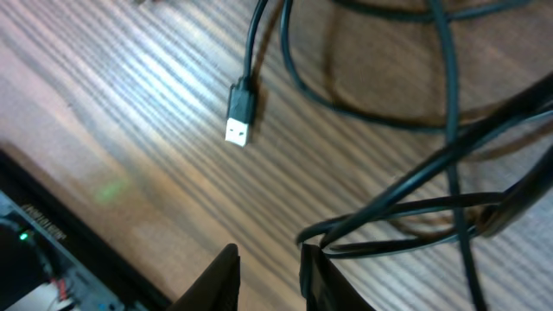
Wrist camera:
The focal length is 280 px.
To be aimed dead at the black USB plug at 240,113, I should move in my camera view up.
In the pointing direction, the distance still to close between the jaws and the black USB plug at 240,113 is 6 centimeters.
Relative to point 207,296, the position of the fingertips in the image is higher.
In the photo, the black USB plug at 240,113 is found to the left of the gripper.
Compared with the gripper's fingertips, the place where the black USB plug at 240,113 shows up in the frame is higher.
